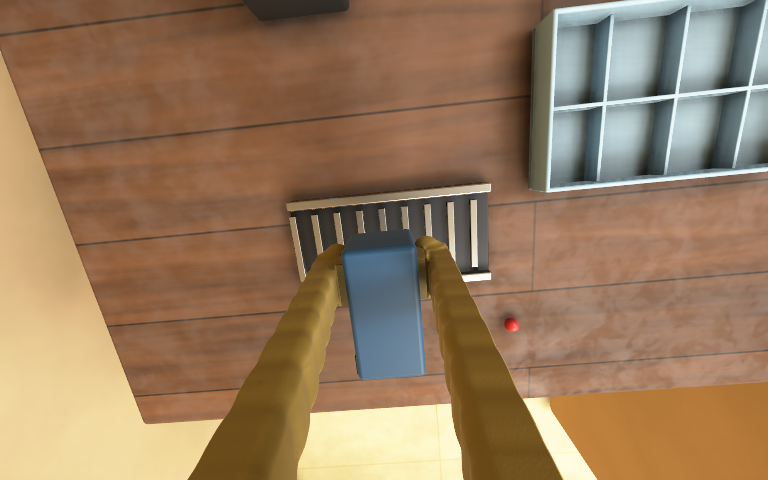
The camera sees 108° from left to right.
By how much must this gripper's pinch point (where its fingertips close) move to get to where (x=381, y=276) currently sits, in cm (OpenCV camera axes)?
(-0.1, 0.3, -4.8)

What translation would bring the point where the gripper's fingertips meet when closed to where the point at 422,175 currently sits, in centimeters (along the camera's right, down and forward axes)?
(4.7, -9.9, 10.7)

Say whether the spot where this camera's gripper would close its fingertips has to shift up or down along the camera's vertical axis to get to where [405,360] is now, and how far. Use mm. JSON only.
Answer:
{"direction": "down", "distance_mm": 64}

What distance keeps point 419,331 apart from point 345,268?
6.8cm

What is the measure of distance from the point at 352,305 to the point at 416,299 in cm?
4.3

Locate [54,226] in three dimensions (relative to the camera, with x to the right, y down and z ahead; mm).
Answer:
(-658, -27, 562)

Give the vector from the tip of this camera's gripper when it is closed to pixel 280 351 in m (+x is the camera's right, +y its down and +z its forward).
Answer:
(-0.039, 0.021, -0.125)

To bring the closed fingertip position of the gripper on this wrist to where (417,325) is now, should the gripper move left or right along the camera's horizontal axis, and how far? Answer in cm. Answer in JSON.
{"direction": "right", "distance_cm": 2.4}

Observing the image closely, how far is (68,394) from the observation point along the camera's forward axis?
560mm

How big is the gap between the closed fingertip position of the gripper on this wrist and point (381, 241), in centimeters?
4.1

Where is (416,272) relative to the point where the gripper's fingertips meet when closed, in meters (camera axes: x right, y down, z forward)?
(0.022, 0.000, -0.048)

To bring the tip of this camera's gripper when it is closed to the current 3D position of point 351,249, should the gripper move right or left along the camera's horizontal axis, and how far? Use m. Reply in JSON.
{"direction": "left", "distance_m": 0.021}

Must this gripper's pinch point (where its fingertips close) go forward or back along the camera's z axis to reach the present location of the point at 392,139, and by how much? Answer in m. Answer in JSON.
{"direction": "forward", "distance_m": 0.098}

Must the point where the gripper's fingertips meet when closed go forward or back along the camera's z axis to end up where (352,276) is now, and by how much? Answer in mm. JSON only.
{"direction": "back", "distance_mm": 47}

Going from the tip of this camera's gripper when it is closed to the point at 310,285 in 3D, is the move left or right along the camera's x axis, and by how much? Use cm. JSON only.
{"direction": "left", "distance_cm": 4.3}

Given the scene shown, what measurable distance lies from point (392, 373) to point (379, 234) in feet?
0.336

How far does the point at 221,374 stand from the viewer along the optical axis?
41.6 centimetres

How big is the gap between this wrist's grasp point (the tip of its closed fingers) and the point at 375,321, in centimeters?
5.3

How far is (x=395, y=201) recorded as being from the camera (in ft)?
1.108

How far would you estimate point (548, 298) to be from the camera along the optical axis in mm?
378
